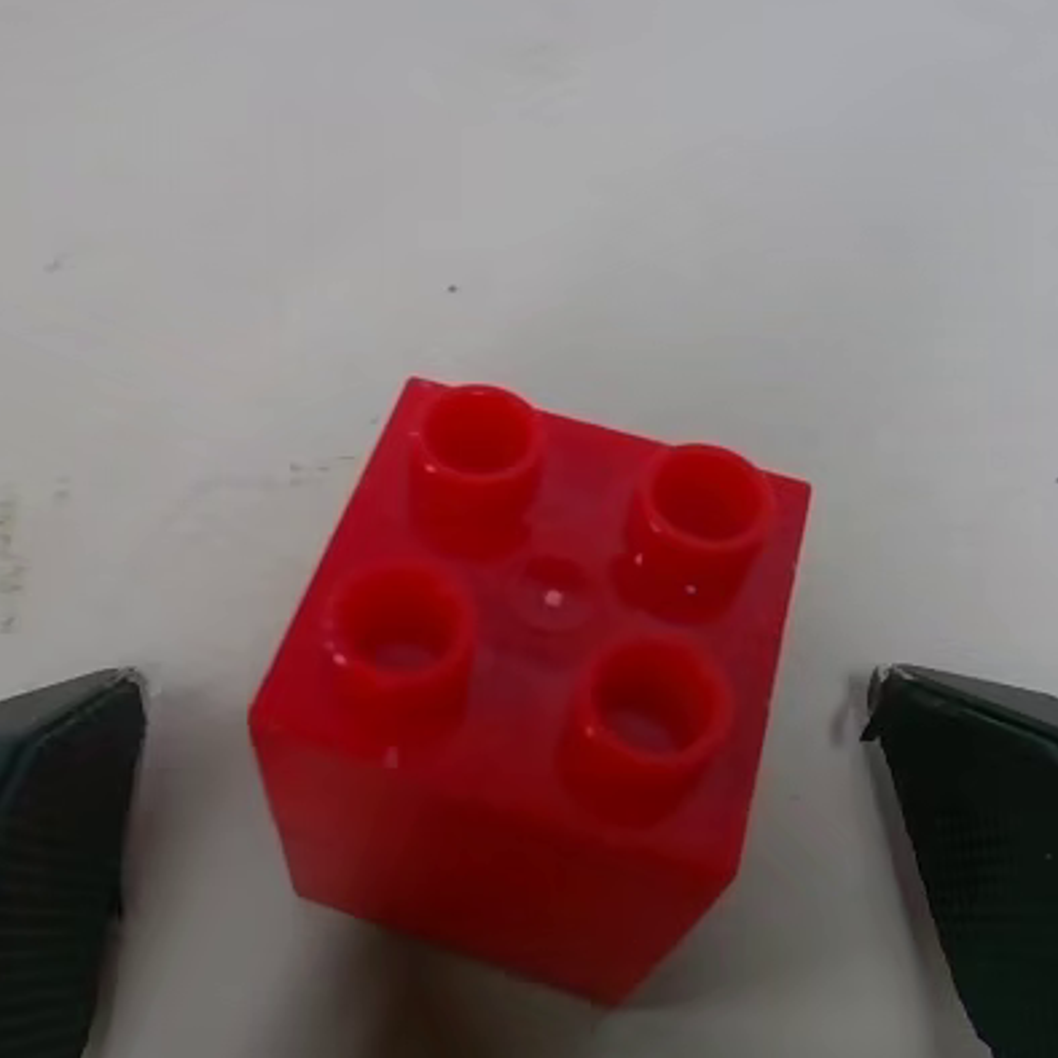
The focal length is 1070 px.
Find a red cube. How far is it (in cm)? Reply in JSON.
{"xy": [511, 704], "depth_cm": 7.1}
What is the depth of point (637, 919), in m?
0.074
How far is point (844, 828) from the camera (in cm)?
9.8
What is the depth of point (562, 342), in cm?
12.9
